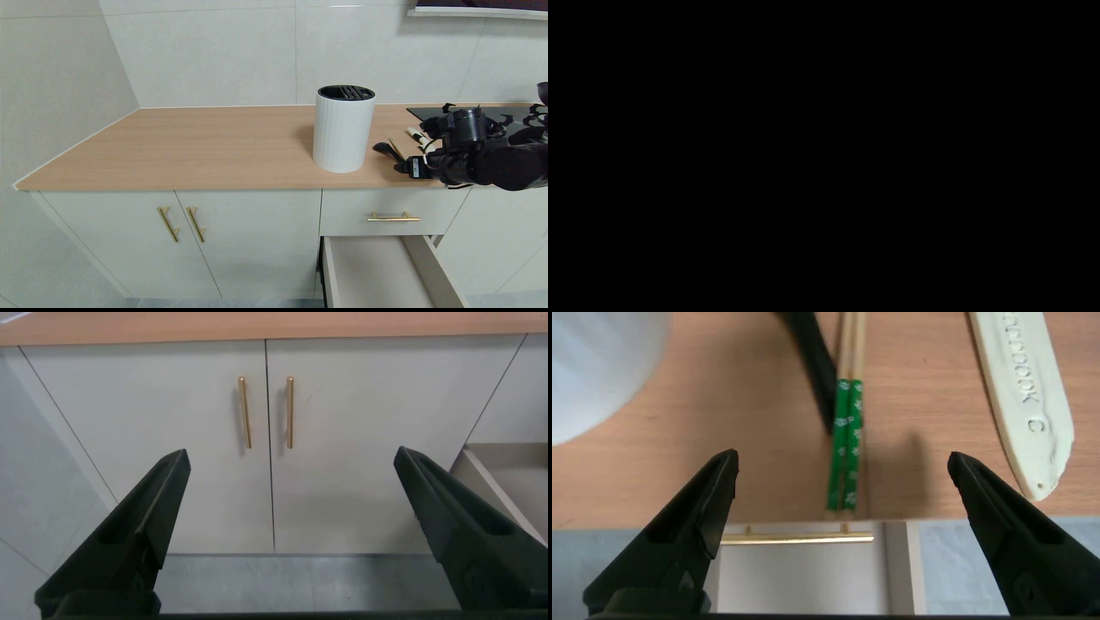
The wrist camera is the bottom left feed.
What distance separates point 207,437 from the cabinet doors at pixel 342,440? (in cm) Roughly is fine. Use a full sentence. A string stretched from point 207,437 to the cabinet doors at pixel 342,440 would measure 28cm.
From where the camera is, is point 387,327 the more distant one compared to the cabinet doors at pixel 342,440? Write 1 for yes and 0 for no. 0
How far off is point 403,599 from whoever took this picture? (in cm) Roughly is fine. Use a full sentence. Point 403,599 has a depth from the camera of 92cm.
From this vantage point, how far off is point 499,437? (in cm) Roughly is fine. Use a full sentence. The estimated depth of point 499,437 from the camera is 58cm.
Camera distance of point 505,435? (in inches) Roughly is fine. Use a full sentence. In camera coordinates, point 505,435 has a depth of 23in.
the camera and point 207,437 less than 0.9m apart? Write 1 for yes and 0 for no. 1
